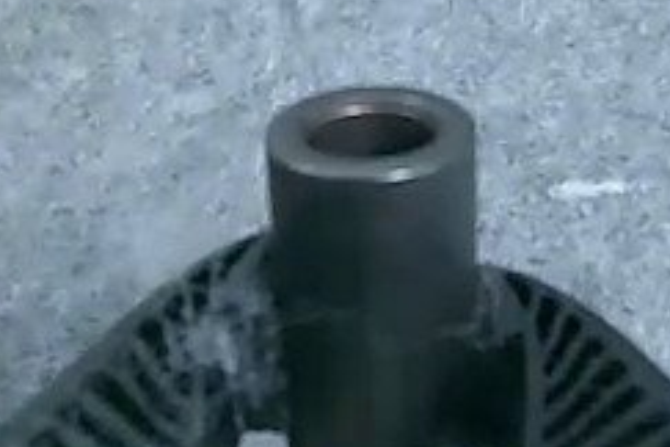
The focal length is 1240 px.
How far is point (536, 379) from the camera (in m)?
0.106
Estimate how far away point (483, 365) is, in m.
0.115
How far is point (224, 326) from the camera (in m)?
0.109
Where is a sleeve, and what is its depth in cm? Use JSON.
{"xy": [368, 266], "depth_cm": 10.7}
